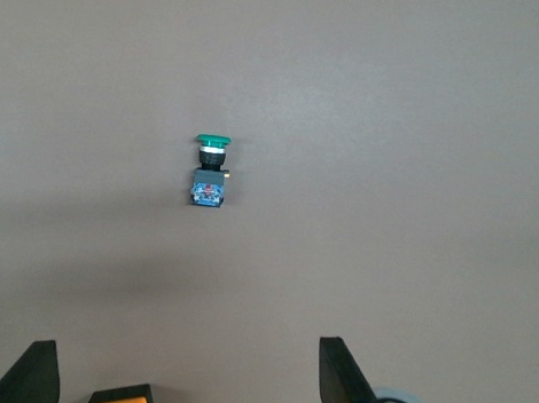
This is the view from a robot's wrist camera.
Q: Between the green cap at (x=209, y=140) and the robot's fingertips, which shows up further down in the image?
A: the robot's fingertips
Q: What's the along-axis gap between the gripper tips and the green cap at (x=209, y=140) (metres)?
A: 0.331
